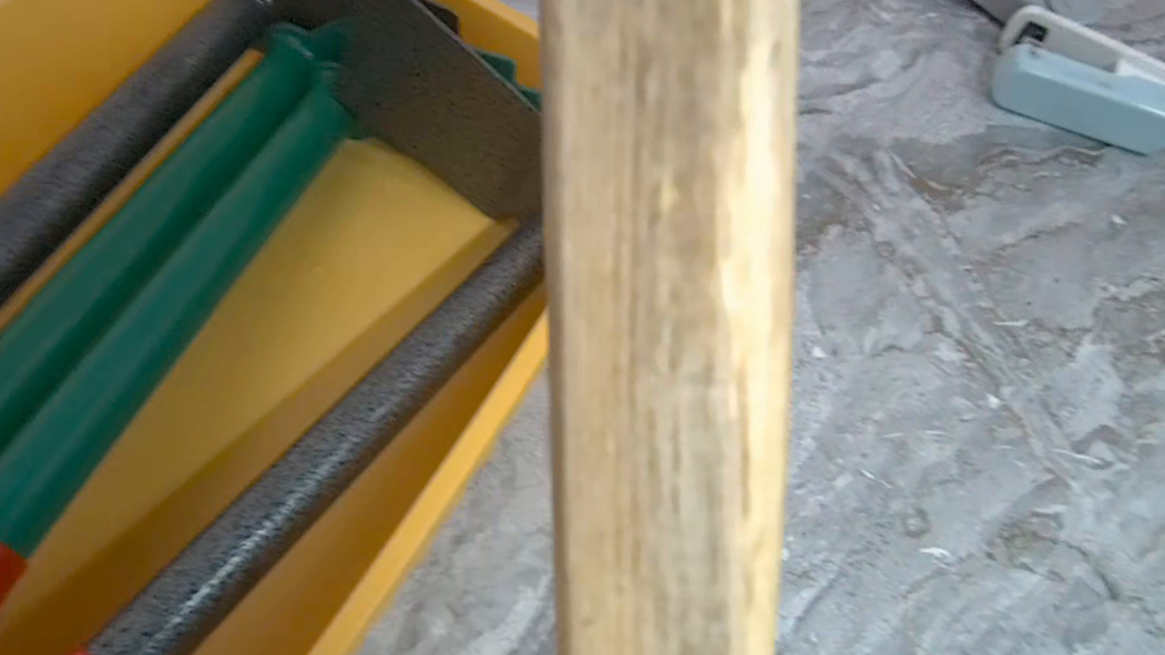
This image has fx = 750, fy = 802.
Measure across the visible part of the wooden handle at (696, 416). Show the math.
Physical size ≈ 1.9 cm
Opposite edges: (555, 416), (786, 416)
Size in the image = 786 - 555 = 231 px
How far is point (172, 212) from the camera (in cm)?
28.0
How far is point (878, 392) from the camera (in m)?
0.345
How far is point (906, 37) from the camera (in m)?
0.439
